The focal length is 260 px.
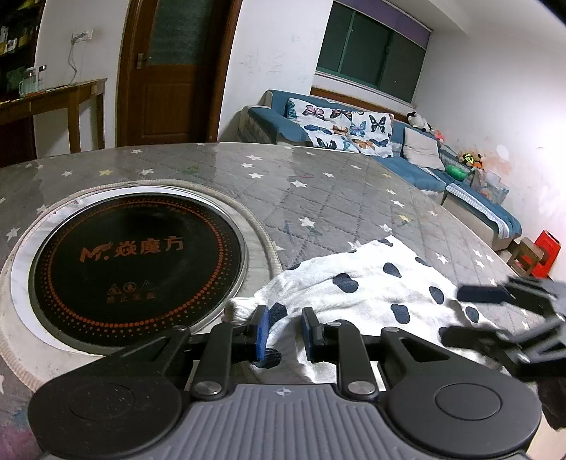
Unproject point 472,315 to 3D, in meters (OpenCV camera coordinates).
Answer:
(0.197, 0.069, 0.219)

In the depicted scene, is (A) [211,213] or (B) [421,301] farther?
(A) [211,213]

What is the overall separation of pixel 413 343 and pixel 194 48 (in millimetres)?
2480

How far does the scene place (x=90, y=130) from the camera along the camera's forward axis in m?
1.528

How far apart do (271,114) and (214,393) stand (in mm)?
1883

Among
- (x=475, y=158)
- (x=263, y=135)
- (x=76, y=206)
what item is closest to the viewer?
(x=76, y=206)

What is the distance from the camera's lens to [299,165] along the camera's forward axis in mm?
511

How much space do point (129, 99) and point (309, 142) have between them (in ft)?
5.139

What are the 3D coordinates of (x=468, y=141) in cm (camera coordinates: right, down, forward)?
(227.5, -133.1, 245.6)

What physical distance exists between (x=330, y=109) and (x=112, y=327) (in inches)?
90.50

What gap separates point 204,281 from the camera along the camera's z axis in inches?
8.95

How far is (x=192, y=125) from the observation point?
2.075 m

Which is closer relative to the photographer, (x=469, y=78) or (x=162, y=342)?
(x=162, y=342)

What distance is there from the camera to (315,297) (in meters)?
0.180

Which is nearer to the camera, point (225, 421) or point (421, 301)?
point (225, 421)

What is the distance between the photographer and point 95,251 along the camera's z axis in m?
0.220

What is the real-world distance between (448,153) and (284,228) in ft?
10.591

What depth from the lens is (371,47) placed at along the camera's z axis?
2.487m

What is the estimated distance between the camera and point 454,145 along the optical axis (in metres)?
2.668

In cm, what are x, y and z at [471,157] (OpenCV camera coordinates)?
(221.2, -108.9, 239.7)

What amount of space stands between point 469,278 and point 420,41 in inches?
160.66

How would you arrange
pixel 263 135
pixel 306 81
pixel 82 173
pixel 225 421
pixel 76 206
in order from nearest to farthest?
pixel 225 421
pixel 76 206
pixel 82 173
pixel 263 135
pixel 306 81

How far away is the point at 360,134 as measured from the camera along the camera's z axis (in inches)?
86.43
